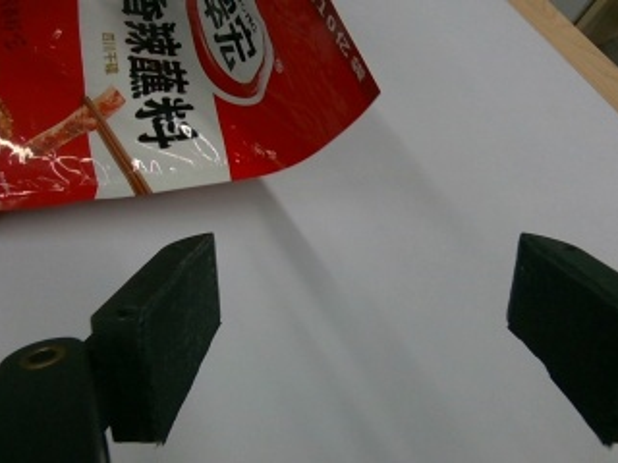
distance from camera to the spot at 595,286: 0.072 m
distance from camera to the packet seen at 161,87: 0.211 m
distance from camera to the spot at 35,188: 0.186 m
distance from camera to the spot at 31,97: 0.200 m
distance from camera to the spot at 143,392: 0.070 m
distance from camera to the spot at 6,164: 0.186 m
